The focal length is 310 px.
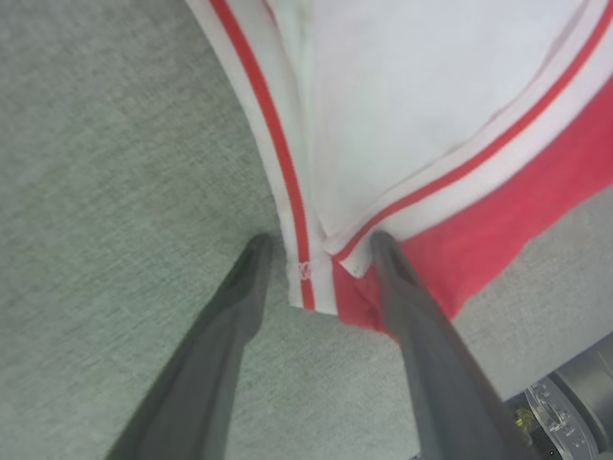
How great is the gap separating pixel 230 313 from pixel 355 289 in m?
0.045

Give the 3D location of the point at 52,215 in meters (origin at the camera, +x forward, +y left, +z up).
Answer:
(0.088, 0.068, 0.004)

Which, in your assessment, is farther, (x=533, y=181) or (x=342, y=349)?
(x=342, y=349)

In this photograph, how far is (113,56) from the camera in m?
0.076

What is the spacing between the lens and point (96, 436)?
12.0 cm

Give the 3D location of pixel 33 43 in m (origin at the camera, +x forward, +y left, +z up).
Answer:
(0.073, 0.063, 0.043)

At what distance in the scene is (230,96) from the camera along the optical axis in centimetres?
8.1

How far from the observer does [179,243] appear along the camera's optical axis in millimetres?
94

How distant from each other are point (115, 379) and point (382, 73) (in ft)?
0.424

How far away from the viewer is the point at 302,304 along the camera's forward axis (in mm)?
107

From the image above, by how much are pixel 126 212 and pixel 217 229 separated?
0.024 m

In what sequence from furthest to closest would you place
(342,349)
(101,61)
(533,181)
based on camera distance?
(342,349), (533,181), (101,61)

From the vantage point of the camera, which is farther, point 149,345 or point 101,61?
point 149,345

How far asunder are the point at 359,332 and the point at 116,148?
97mm

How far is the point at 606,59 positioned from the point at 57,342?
0.640 feet

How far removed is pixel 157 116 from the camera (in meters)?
0.081

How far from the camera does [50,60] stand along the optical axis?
0.075 metres

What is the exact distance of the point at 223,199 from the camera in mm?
91

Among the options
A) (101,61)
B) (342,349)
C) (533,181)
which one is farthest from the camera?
(342,349)

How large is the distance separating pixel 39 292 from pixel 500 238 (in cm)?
14.9

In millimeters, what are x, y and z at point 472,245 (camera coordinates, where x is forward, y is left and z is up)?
(107, -60, -5)

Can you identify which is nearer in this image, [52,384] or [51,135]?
[51,135]

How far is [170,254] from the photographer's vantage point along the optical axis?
0.095 m
